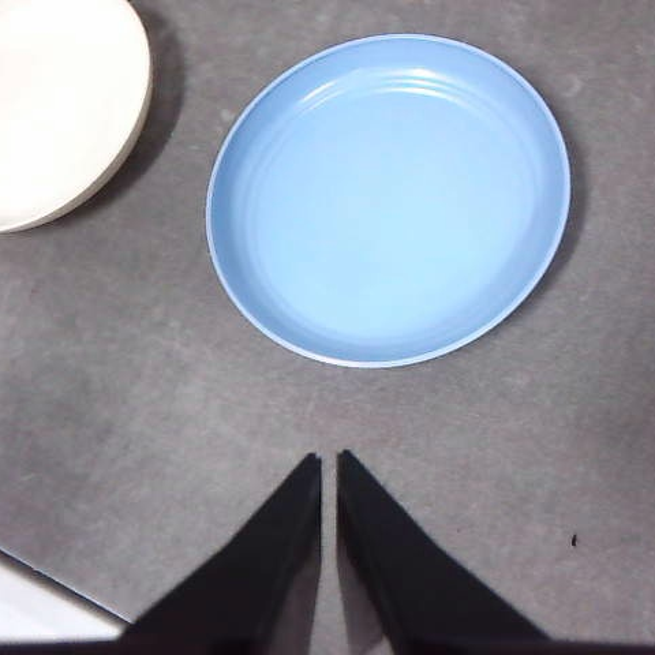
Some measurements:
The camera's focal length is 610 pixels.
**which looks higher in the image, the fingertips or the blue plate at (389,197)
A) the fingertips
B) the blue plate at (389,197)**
B) the blue plate at (389,197)

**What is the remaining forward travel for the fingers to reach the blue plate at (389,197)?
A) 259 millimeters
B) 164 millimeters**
A) 259 millimeters

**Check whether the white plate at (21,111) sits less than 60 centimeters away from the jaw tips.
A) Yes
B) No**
A) Yes

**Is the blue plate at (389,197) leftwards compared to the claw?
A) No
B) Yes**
A) No

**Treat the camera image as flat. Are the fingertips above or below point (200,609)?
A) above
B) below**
A) above

